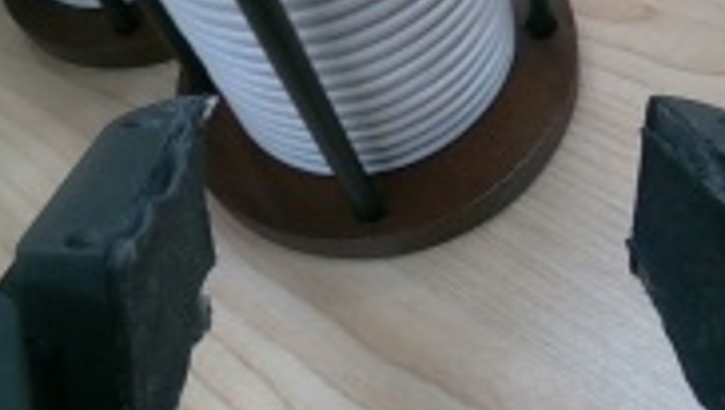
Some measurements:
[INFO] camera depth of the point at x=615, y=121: 21.3 centimetres
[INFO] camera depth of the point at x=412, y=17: 16.9 centimetres
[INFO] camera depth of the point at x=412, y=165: 20.5 centimetres
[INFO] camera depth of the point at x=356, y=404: 19.4 centimetres
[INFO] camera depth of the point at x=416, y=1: 16.7 centimetres
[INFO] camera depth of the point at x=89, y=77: 26.2 centimetres
